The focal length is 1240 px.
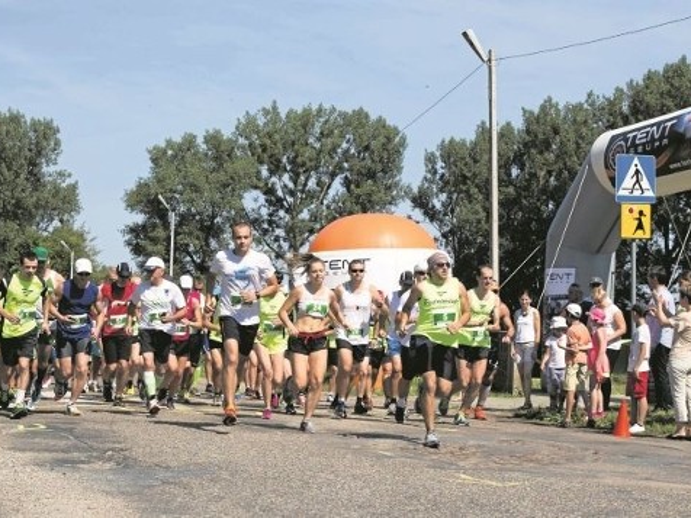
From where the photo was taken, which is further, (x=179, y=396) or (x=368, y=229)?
(x=368, y=229)

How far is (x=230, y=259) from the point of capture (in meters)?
13.0

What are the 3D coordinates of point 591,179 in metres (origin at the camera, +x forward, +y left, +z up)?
(23.93, -4.73, 1.53)

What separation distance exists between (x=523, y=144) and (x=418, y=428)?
2071 inches

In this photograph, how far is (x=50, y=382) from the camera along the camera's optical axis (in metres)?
22.9

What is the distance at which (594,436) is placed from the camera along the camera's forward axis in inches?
548

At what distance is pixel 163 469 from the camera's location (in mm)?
8817

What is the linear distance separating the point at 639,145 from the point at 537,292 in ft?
123

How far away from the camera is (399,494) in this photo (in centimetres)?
785

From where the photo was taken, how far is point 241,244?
12864 millimetres

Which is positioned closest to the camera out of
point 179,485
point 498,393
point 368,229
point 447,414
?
point 179,485

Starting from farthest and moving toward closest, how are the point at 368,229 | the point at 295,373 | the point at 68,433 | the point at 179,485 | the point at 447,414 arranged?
1. the point at 368,229
2. the point at 447,414
3. the point at 295,373
4. the point at 68,433
5. the point at 179,485

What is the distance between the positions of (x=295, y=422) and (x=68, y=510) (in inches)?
272

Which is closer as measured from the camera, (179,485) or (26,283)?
(179,485)

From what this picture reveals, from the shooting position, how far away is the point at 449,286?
1208 centimetres

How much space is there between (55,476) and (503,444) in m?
4.84

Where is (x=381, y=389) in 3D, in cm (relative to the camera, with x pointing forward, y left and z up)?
(2315, -66, -244)

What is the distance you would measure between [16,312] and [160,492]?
698 cm

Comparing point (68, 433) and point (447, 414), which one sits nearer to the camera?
point (68, 433)

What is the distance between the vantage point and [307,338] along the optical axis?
1310cm

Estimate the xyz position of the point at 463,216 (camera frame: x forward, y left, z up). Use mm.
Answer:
(70352, -6700, 2386)

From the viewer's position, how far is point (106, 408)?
15497 mm

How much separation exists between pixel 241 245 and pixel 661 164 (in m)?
11.1
